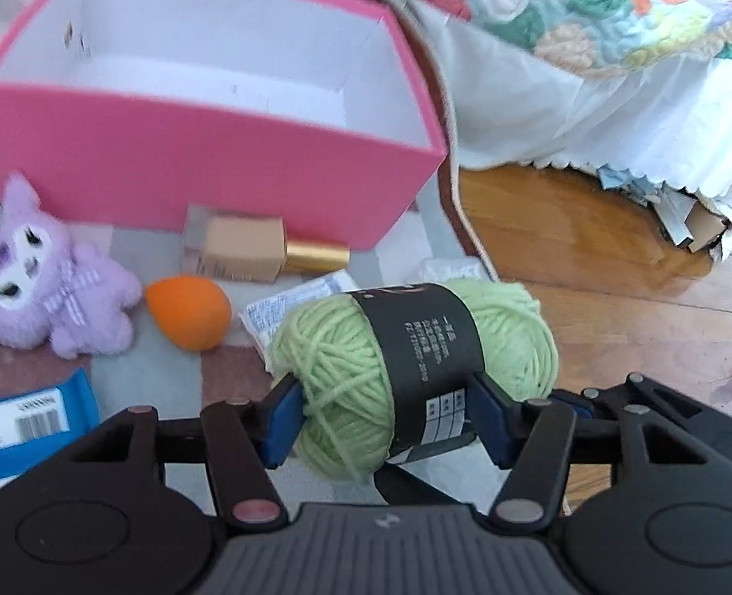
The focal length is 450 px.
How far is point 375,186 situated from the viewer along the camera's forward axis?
0.888 ft

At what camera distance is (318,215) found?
0.937 ft

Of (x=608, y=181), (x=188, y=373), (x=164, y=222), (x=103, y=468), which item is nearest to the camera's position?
(x=103, y=468)

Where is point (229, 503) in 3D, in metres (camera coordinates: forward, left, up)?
(0.064, 0.022, -0.033)

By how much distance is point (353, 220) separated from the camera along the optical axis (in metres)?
0.298

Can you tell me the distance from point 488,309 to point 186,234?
17.4 cm

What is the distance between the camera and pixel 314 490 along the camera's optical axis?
213mm

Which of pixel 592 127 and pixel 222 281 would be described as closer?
pixel 222 281

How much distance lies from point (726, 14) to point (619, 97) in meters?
0.192

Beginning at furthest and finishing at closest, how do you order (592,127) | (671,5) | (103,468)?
(592,127), (671,5), (103,468)

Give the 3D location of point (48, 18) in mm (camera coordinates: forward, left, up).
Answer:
(207, 225, 189)

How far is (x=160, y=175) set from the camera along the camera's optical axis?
0.226 metres

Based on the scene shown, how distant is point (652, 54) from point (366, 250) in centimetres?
37.6

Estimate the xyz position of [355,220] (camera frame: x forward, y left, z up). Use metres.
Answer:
(0.298, 0.007, 0.052)

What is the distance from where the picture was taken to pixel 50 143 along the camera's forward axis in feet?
0.607

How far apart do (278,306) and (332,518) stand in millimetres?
198

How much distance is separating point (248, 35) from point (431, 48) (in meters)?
0.172

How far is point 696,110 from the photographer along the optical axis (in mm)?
468

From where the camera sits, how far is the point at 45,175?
0.202m

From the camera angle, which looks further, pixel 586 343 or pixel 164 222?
pixel 586 343

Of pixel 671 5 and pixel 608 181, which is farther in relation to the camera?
pixel 608 181

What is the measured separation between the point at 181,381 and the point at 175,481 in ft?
0.180

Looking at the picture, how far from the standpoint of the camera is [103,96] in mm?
172
